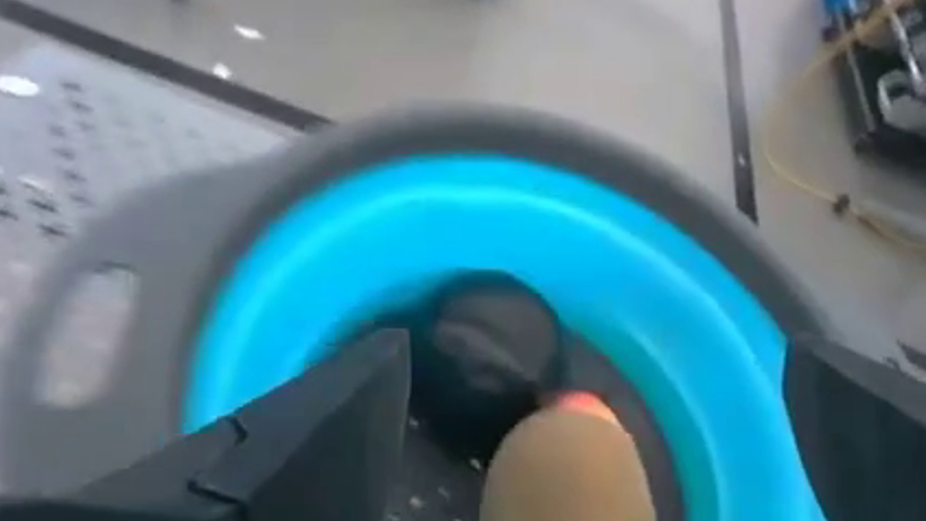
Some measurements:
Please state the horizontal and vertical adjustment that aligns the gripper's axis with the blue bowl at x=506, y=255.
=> Left: 2.4 cm and down: 3.8 cm.
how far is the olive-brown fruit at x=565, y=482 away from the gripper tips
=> Approximately 10.4 cm.
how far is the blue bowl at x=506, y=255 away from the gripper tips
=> Approximately 14.2 cm.
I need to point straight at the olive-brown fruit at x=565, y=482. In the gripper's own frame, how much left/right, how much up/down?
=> Left: 0.5 cm and down: 8.0 cm.
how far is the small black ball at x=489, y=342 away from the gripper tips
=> Approximately 12.6 cm.
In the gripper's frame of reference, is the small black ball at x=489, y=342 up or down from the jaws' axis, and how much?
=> Down: 5.8 cm.
